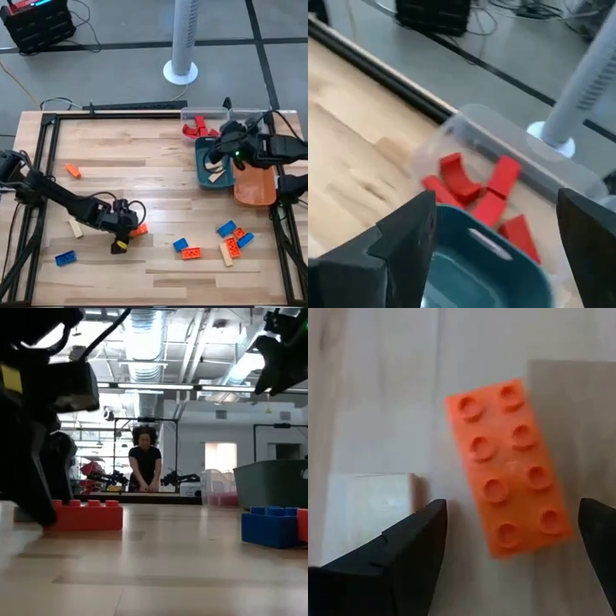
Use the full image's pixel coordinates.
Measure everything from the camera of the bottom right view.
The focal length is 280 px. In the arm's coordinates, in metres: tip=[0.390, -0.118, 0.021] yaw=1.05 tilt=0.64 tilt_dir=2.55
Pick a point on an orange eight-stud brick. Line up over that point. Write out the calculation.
Orange eight-stud brick: pixel (509, 466)
Spot straight below the gripper: (512, 513)
Error right in the picture: about -0.002 m
Error up in the picture: about 0.016 m
Picture right, in the arm's axes = (cos(yaw), sin(yaw)) = (cos(1.05), sin(1.05)) = (0.498, 0.867)
Picture up, in the arm's axes = (-sin(yaw), cos(yaw)) = (-0.867, 0.498)
Move = error right * picture right + error up * picture up = -0.002 * (0.498, 0.867) + 0.016 * (-0.867, 0.498) = (-0.015, 0.006) m
Goal = tip + move = (0.390, -0.118) + (-0.015, 0.006) = (0.375, -0.112) m
Distance to move = sqrt((-0.015)^2 + 0.006^2) = 0.016 m
Lined up already (within 0.02 m)? 0.016 < 0.02, so yes
